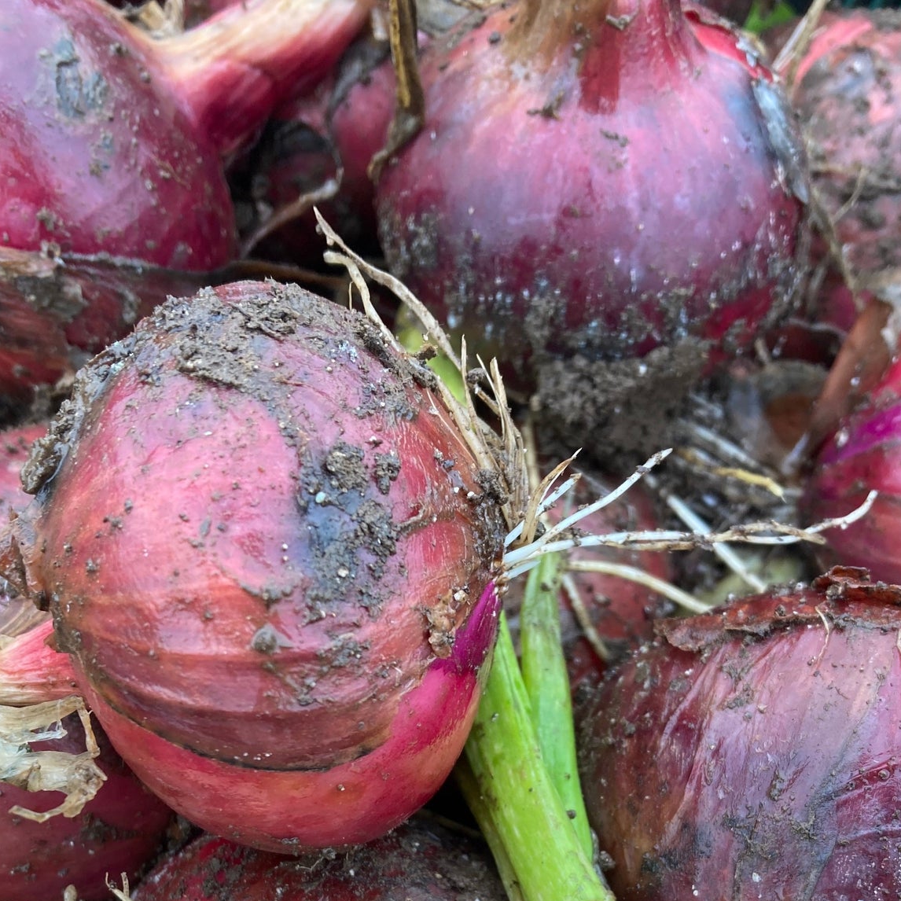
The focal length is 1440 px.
Operator: What is the Euclidean distance between the red onion @ column 266, row 564 and the green onion stem @ column 538, row 825 in meters? Round it.
Robot: Looks like 0.06 metres.
Operator: What distance is the green onion stem @ column 538, row 825 from the camera at in meters? Round it.
Robot: The green onion stem @ column 538, row 825 sits about 0.21 metres away.
Operator: Depth reading at the red onion @ column 266, row 564 in meters? Round it.
Robot: It's 0.17 metres away.
